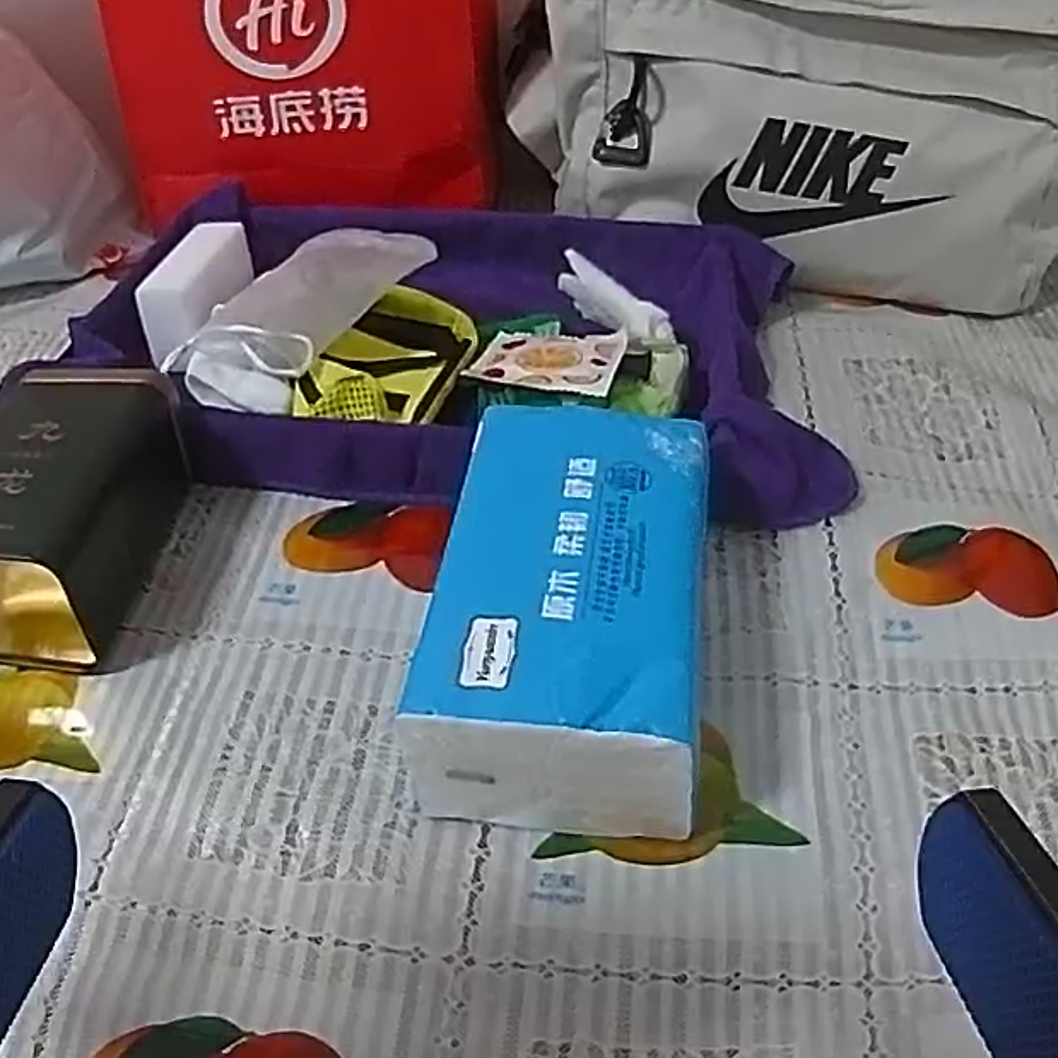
For my lab report, what is the width of the blue tissue pack seen at <547, 696> (cm)? Tell me briefly.
=> Probably around 8 centimetres.
What is the distance between the camera and the blue tissue pack seen at <547, 696> (cm)? Tell me briefly.
=> I'd estimate 30 centimetres.
What's the range from the camera to the dark box seen at <35, 549> (cm)? Tell me briefly.
=> Roughly 35 centimetres.
